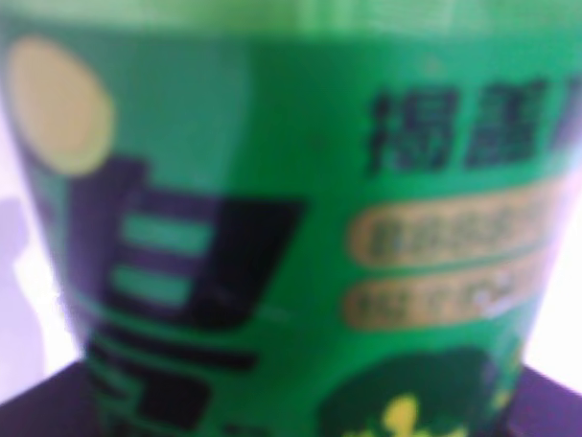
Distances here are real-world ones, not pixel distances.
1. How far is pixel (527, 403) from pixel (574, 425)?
0.007 m
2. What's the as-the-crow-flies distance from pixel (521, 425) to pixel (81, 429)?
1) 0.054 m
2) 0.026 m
1
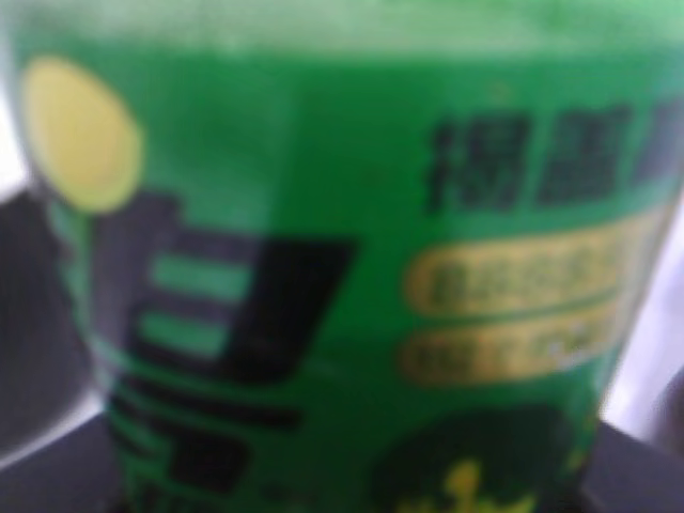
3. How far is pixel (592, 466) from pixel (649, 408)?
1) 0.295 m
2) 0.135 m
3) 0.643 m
2
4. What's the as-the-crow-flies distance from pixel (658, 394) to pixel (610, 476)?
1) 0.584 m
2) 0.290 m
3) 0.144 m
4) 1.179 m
3
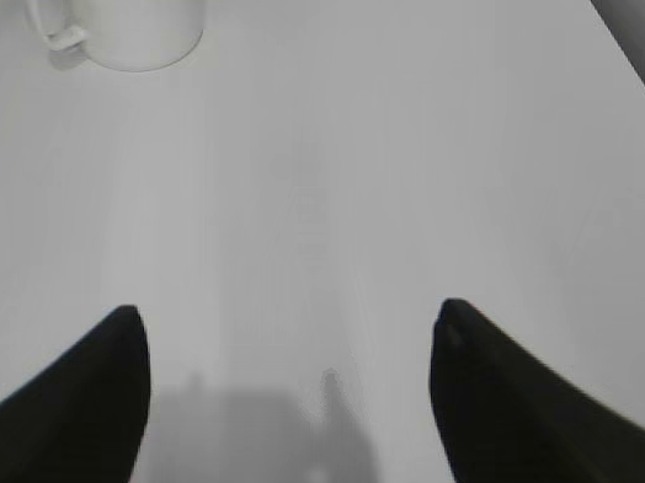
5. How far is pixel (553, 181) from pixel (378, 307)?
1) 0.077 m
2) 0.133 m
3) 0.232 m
2
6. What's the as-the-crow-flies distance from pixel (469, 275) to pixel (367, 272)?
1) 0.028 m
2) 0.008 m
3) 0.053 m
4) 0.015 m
3
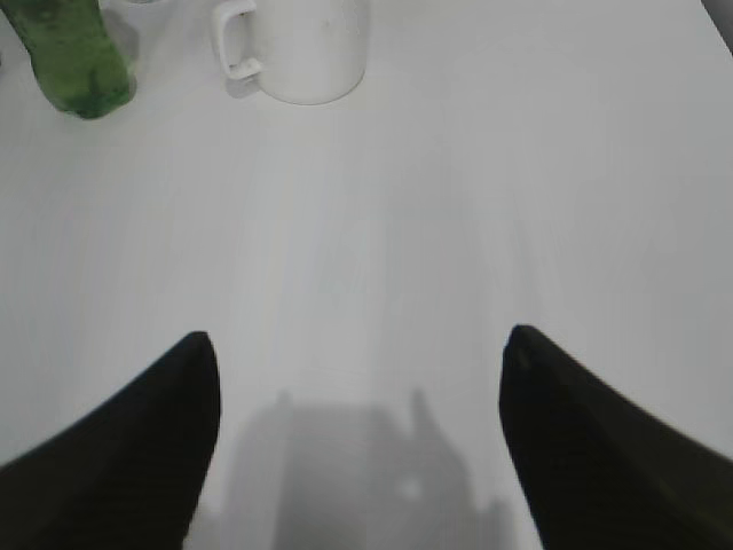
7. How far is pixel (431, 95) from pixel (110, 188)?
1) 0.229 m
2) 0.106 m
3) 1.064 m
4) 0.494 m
1
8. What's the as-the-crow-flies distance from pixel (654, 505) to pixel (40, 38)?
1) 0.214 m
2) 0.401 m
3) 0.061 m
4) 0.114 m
2
